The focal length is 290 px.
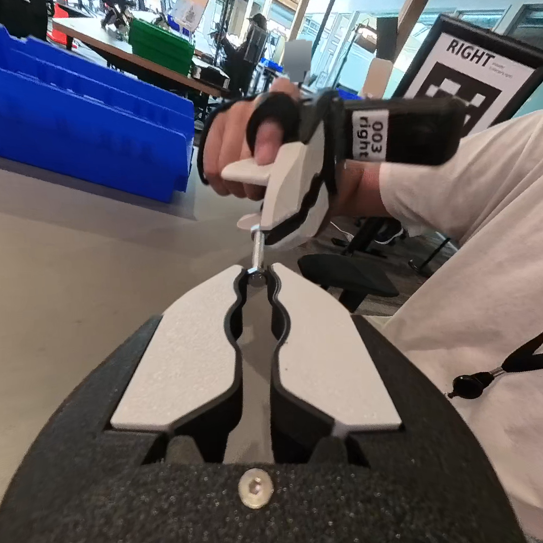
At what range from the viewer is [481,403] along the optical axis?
1.147ft

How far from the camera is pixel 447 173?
39.9 cm

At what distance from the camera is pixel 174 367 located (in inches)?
2.89

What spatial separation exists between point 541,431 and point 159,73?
178.4 cm

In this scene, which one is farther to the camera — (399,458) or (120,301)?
(120,301)

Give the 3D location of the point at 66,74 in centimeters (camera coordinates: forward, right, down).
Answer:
(46.3, -32.7, -30.9)

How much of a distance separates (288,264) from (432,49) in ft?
2.026

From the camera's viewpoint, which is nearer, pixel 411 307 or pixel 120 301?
pixel 120 301

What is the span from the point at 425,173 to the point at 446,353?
0.822ft

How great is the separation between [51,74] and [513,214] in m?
0.686

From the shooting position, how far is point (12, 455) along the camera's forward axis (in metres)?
0.148

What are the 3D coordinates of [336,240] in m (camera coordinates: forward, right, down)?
(2.405, 0.529, -0.239)

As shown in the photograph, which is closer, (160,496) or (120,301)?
(160,496)

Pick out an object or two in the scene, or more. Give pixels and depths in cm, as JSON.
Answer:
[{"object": "grey table", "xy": [30, 298], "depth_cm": 22.4}, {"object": "blue plastic bin", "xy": [48, 114], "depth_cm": 32.8}, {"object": "framed marker board", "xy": [466, 76], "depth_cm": 64.8}, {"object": "nut", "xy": [254, 228], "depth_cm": 16.0}]

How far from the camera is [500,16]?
377.8cm

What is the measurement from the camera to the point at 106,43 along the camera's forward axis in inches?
52.11

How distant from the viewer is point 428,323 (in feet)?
1.394

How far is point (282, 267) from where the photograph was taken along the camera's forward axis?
0.403ft
